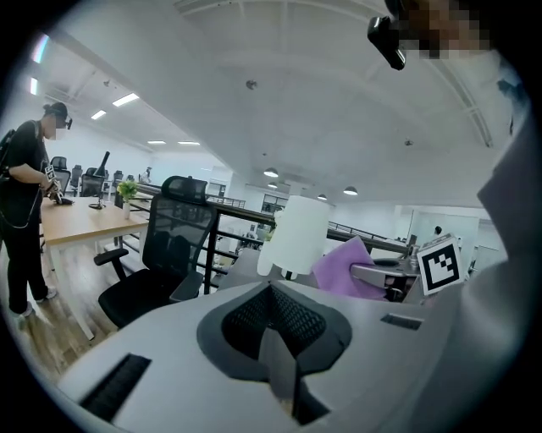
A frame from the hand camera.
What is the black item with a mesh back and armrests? It is an office chair.
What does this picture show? It shows a wide-angle view of an open office with a person standing at a table, an office chair, and a white shade beside a purple cloth.
Distance, the shade near (x=294, y=237) to the surface at (x=241, y=215) in m? Leave out the unit. 0.73
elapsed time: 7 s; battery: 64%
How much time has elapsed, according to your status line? The elapsed time is 7 seconds.
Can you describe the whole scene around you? You are in a large, bright office with a high white ceiling and several lights. A person in dark clothes and headgear stands at a wooden table on the left, near a black mesh chair. Closer to you are a white lampshade-like object, a purple cloth and a black-and-white square marker.
